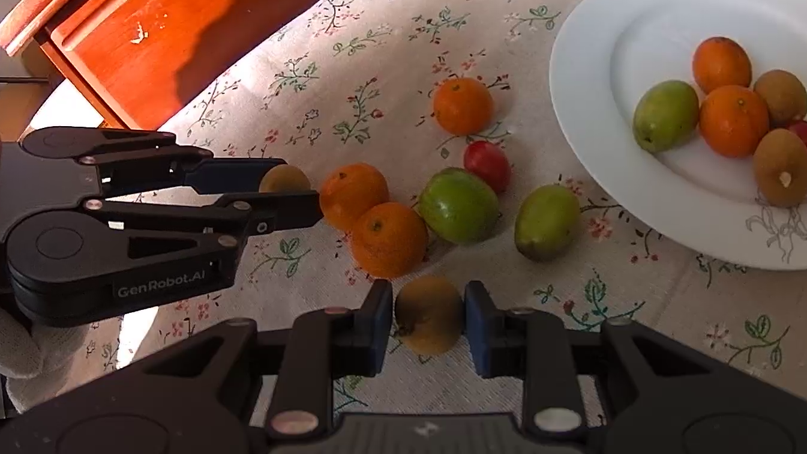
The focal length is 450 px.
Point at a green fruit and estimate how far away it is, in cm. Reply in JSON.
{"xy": [456, 203], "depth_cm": 17.7}
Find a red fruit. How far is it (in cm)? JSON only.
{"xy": [486, 160], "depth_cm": 19.5}
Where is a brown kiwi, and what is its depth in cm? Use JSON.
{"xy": [783, 160], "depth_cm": 13.1}
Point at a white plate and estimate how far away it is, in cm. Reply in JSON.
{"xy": [636, 32], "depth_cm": 22.0}
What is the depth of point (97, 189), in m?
0.15
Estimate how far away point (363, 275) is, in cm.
19.9
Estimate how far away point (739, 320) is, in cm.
13.2
